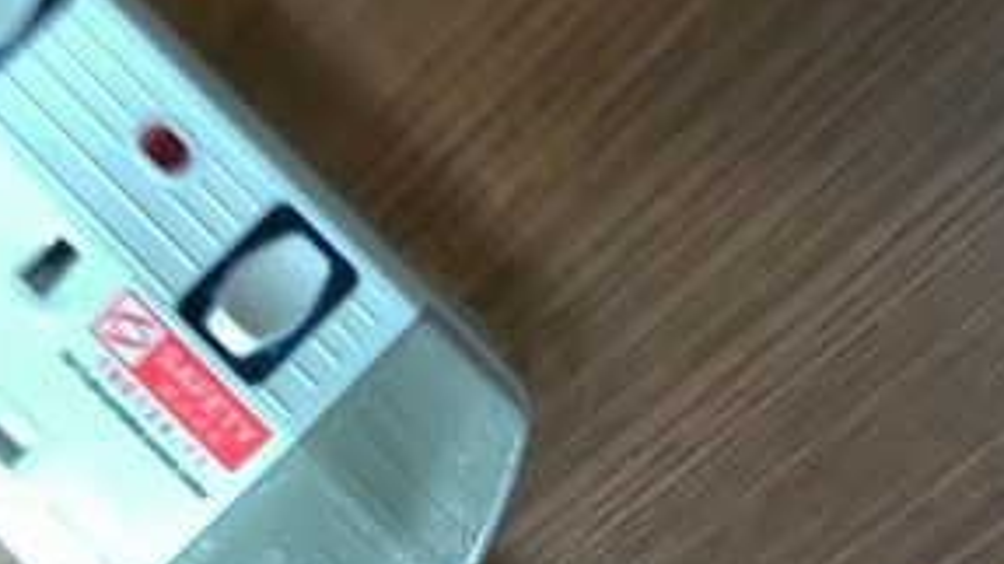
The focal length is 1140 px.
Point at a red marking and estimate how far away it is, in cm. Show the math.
Pixel: (138, 338)
Edge pixels: (108, 308), (254, 454)
Apparent span = √((254 − 108)² + (454 − 308)²) = 206 px
True span ≈ 2.8 cm
Distance from the camera = focal length × true span / apparent span = 1140 × 2.8 / 206 = 15.5 cm
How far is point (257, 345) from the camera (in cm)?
14.9
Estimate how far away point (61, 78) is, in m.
0.15
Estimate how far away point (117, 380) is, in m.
0.15
